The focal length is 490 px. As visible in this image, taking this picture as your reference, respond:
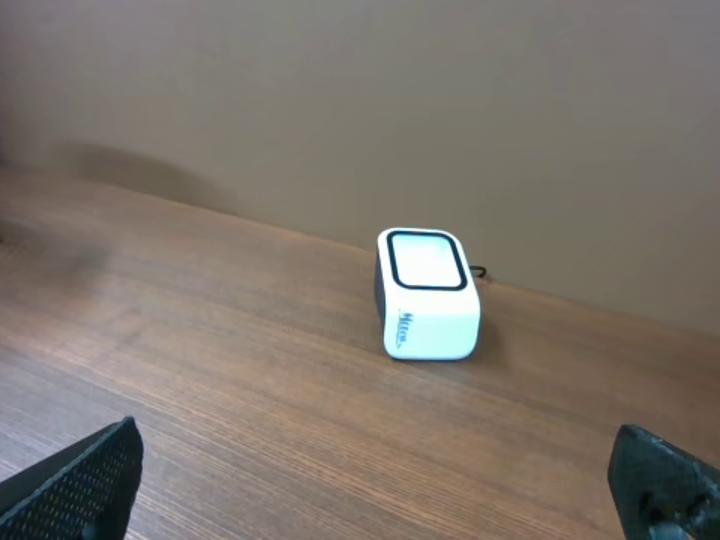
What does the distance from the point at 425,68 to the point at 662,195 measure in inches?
11.92

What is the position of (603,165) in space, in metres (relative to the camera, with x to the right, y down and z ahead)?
(0.272, -0.116, 0.530)

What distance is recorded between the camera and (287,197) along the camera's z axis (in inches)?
28.22

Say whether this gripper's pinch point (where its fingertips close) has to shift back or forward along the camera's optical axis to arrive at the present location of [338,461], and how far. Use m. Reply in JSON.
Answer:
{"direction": "forward", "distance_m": 0.243}

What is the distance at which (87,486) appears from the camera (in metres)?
0.079

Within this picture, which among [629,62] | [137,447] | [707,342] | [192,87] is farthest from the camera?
[192,87]

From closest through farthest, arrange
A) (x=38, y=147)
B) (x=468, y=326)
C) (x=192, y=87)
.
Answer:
(x=468, y=326), (x=192, y=87), (x=38, y=147)

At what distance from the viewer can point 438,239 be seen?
0.505m

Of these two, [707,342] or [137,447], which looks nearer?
[137,447]

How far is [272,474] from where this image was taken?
1.059 feet

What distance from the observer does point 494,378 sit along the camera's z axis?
438 millimetres

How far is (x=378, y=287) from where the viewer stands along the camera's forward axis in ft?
1.608

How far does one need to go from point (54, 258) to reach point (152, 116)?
0.296 metres

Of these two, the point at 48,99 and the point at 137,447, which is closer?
the point at 137,447

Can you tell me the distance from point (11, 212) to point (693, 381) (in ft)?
2.861

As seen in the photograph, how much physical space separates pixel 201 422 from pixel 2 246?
41.7 cm

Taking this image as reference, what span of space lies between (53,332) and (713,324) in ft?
2.270

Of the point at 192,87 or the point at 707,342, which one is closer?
the point at 707,342

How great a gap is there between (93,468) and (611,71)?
56.8 cm

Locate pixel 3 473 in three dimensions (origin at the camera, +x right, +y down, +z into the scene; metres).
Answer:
(-0.221, 0.127, 0.308)

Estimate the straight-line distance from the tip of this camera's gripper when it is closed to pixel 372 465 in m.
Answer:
0.262

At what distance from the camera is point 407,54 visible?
57.4 cm

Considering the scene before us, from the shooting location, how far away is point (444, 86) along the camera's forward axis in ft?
1.868

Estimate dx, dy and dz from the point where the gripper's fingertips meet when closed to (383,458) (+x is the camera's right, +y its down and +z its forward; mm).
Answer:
(14, 99, 249)

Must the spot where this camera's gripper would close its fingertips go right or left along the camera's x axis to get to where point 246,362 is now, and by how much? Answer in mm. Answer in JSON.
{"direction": "left", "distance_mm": 102}

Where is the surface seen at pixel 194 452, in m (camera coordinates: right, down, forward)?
(-0.113, 0.124, 0.335)

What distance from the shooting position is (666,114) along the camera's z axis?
1.601 feet
